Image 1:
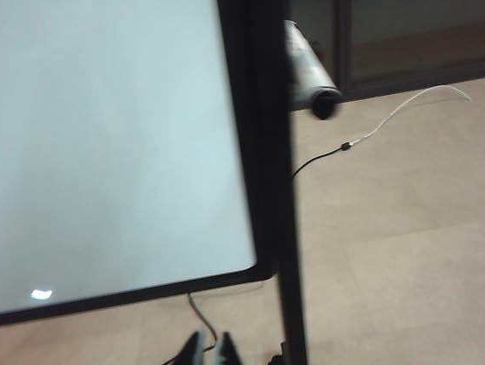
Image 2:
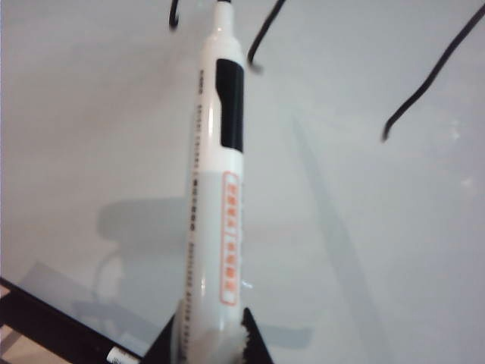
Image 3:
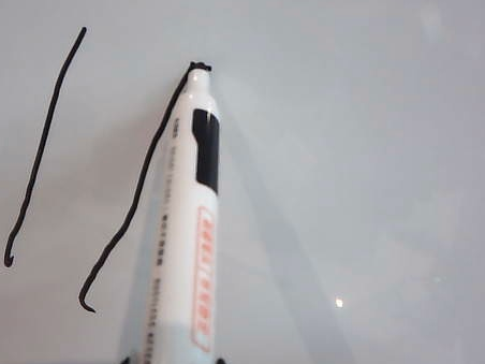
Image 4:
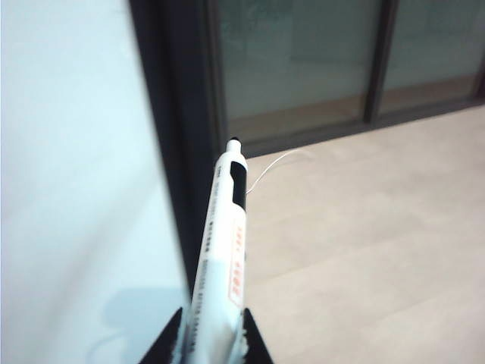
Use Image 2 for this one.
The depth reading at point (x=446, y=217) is 32 centimeters.
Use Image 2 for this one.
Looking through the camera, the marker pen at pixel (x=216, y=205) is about 9 centimeters away.
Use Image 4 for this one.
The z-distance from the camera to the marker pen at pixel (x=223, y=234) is 12 centimeters.
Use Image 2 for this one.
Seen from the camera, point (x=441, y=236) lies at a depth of 32 centimeters.
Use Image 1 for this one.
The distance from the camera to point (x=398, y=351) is 95 centimeters.
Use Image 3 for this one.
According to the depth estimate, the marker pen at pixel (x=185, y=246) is 11 centimeters from the camera.
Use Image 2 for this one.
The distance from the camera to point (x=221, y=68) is 11 centimeters.
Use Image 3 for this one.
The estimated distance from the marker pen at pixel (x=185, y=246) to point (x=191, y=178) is 2 centimeters.
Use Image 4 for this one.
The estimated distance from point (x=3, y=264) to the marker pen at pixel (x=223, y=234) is 20 centimeters.
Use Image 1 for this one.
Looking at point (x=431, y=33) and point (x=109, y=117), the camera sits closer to point (x=109, y=117).
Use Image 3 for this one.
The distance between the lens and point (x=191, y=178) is 12 centimeters.
